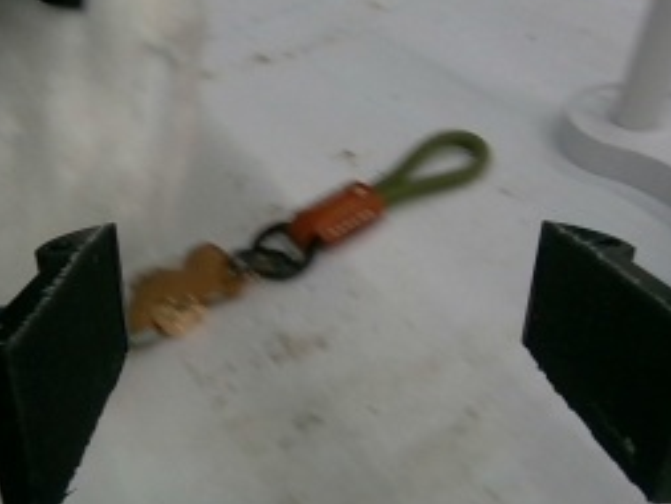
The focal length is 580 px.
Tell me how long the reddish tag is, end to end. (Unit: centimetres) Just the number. 4.1
